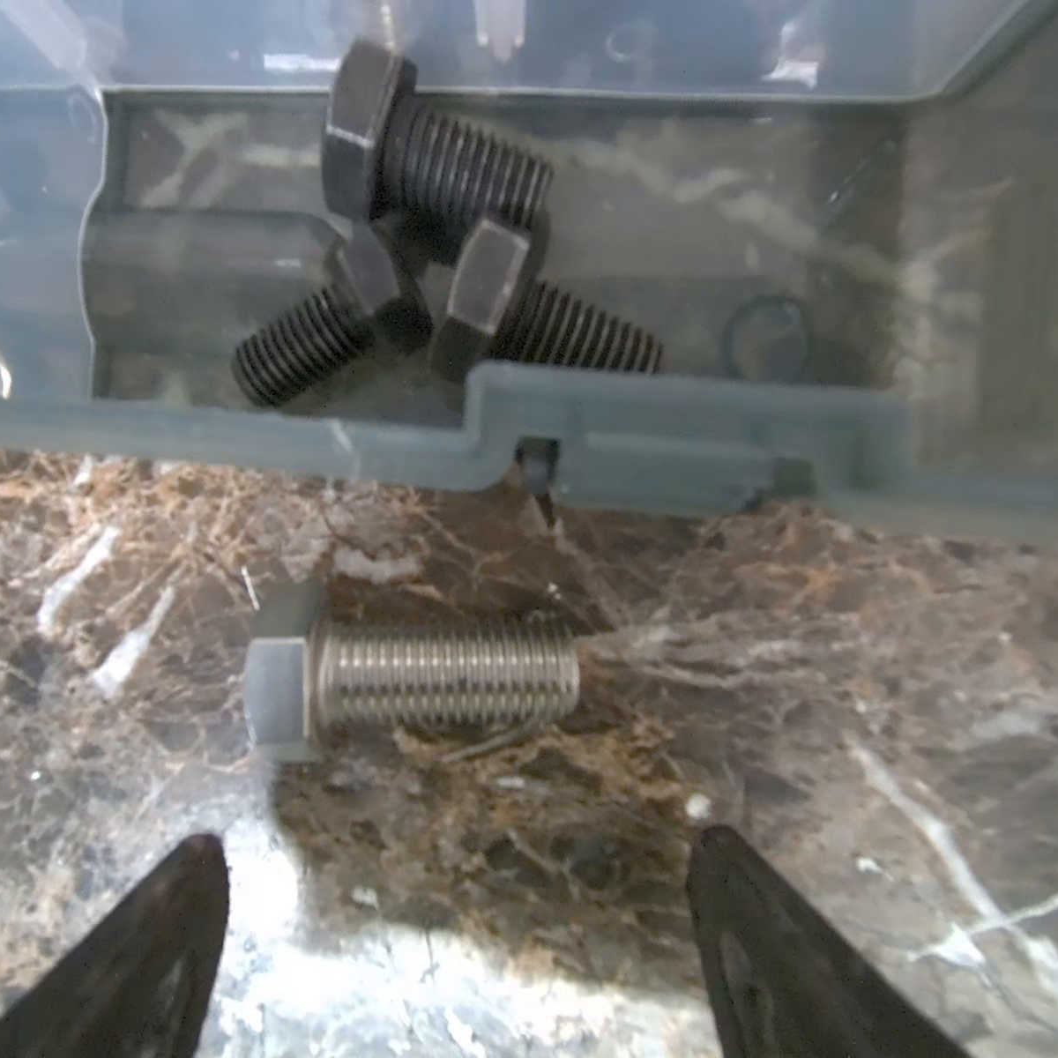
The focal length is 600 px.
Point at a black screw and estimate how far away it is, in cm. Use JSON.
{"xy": [399, 156], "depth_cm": 8.8}
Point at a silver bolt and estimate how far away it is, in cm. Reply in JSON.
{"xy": [329, 674], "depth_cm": 8.9}
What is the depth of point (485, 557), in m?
0.106
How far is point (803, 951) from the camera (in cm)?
6.8
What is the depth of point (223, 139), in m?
0.109
